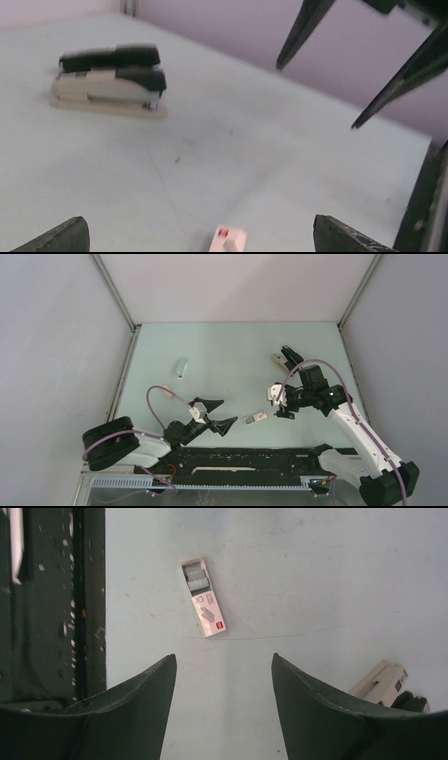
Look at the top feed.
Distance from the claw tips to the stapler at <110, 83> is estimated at 39.6 centimetres.
